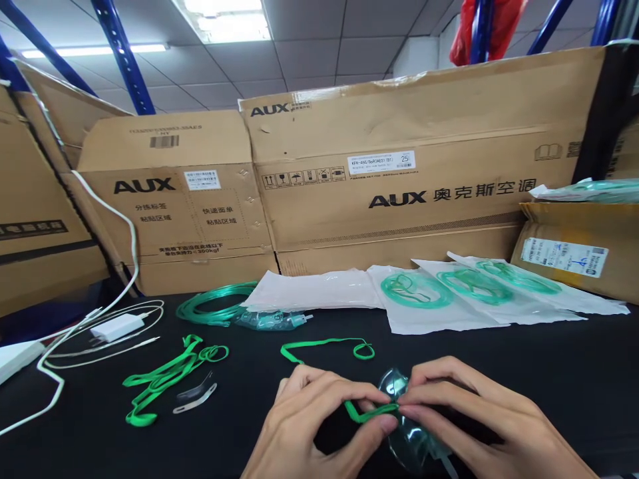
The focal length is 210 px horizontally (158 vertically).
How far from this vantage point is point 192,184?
0.470 meters

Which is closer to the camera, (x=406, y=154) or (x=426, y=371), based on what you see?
(x=426, y=371)

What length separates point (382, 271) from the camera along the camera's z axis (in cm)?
50.1

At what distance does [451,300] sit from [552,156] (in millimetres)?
470

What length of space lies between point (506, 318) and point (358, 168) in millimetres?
431

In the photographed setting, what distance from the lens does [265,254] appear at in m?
0.525

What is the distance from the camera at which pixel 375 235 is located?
48.5cm

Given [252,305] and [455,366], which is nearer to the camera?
[455,366]

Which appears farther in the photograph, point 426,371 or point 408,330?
point 408,330

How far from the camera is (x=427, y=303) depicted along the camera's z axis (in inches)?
14.30

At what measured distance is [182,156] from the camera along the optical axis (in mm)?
463

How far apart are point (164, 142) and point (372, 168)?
1.475 feet

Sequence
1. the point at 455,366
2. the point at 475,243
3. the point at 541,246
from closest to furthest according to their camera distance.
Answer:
the point at 455,366, the point at 541,246, the point at 475,243

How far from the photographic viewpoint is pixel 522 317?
290mm

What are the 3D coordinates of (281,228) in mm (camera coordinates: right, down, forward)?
(-87, -34, 498)

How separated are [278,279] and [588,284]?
62.7 centimetres

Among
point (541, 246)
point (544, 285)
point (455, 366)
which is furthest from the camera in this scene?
point (541, 246)

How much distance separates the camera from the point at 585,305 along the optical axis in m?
0.303

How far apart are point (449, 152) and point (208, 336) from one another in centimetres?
65.4

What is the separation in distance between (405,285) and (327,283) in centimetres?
16.7

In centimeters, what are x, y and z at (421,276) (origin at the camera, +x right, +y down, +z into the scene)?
(22.8, 10.9, 45.0)

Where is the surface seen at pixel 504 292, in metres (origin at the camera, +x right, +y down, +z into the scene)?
(0.358, 0.135, 0.379)

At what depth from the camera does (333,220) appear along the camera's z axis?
18.85 inches
